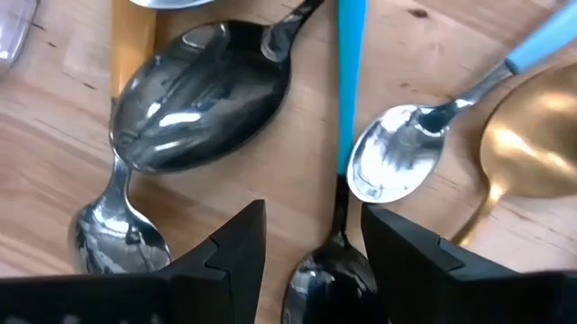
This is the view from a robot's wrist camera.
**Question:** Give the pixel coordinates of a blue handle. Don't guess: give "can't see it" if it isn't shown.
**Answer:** (346, 135)

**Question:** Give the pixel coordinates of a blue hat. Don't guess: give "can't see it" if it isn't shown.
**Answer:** can't see it

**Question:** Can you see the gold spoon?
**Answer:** Yes

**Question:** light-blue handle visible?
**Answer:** Yes

